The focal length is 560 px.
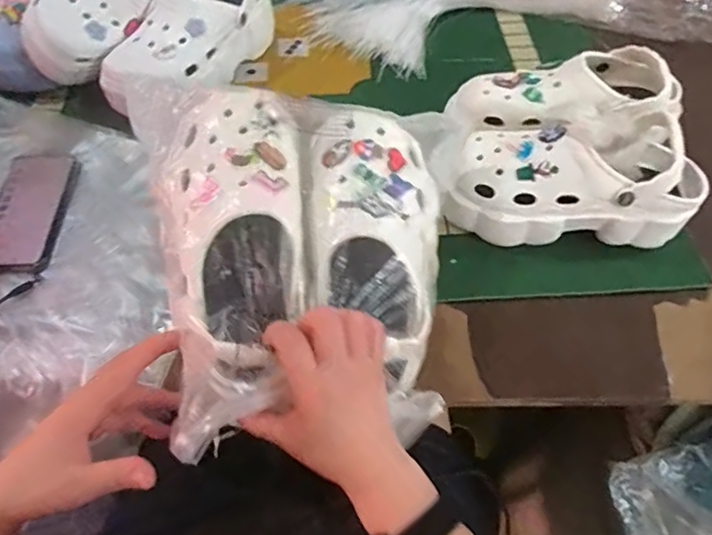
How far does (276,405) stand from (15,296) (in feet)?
1.140

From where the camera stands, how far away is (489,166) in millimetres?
578

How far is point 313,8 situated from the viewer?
2.819 ft

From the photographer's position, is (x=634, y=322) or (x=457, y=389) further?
(x=634, y=322)

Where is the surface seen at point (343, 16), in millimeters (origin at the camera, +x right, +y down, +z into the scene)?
(-18, -377, 839)

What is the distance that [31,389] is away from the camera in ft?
1.697

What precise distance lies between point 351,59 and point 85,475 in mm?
624

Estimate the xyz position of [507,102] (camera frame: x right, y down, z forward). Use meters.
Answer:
(0.173, -0.189, 0.636)

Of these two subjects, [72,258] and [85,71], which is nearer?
[72,258]

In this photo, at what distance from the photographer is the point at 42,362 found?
525 millimetres

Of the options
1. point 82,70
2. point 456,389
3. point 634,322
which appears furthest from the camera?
point 82,70

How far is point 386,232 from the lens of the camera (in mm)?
442

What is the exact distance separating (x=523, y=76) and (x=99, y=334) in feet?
1.758

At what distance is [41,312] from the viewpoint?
1.832 ft

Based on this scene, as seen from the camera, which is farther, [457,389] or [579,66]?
[579,66]

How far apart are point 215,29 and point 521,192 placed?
0.427 m

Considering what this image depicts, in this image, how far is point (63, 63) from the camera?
0.684 m

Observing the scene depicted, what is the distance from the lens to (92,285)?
22.51 inches

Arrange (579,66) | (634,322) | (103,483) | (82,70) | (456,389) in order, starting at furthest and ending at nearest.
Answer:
1. (82,70)
2. (579,66)
3. (634,322)
4. (456,389)
5. (103,483)

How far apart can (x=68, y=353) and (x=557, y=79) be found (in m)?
0.588

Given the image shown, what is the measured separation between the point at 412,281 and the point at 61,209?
435mm

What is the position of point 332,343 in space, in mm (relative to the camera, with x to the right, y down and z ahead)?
(-17, 53, 391)

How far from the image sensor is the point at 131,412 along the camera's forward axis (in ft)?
1.452
